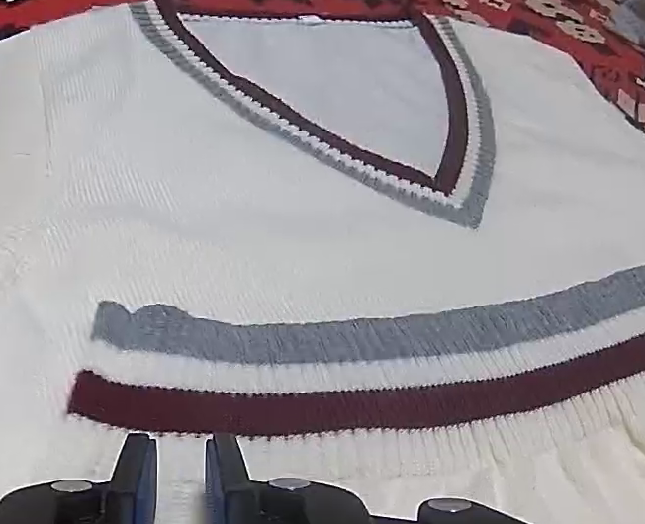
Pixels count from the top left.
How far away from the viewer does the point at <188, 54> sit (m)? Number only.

0.348

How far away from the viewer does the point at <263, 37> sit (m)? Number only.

0.386

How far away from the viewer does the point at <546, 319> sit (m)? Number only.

0.266

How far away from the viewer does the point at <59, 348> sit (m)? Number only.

0.193

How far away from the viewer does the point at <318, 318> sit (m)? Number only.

0.235

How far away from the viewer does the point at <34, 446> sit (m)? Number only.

0.170

